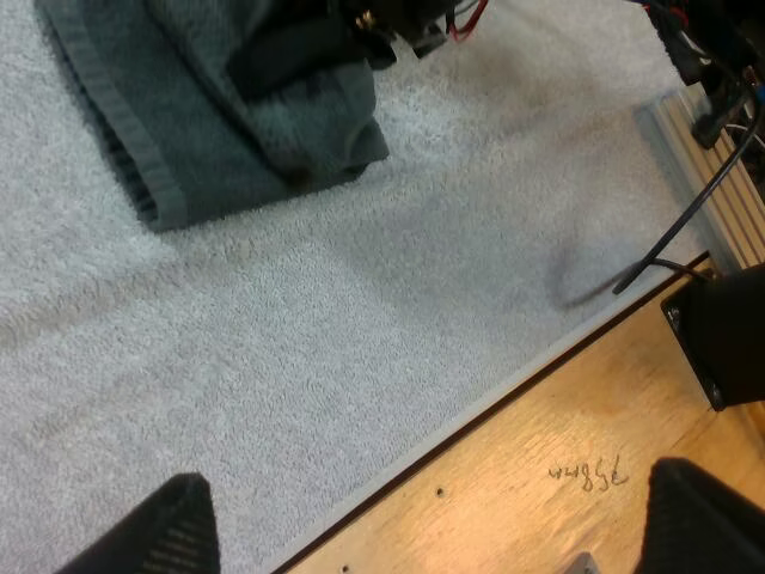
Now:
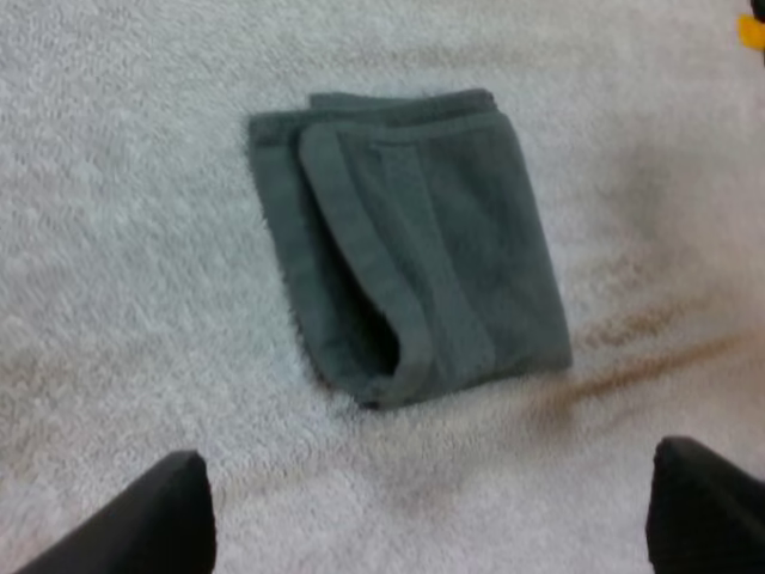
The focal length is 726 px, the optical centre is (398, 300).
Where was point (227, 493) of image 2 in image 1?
[9, 330]
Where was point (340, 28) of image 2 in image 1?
out of view
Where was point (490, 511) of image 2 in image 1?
[325, 316]
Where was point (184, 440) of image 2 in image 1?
out of view
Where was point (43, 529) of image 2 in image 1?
out of view
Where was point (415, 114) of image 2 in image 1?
out of view
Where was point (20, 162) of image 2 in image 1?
out of view
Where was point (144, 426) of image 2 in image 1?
out of view
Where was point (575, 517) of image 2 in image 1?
[428, 311]
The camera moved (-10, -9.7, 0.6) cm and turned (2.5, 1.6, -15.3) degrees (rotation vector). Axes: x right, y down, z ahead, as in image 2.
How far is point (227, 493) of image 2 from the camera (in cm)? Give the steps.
In image 1: (9, 330)
Lens distortion: small
Without the rotation = (9, 330) rotated by (-2.5, -1.6, 15.3) degrees = (-15, 254)
Disparity in x = -15 - 227 = -242 px
Pixels from centre = -15 - 398 = -413 px
Depth = (focal length * move right - pixels from centre * move ahead) / disparity = (726 * (-10) - (-413) * 0.6) / (-242) = (-7260 - (-247.8)) / (-242) = -7012.2 / (-242) = 29.0 cm
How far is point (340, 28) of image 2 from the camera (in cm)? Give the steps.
In image 1: out of view, so can't triangulate
Estimated depth ≈ 36.6 cm
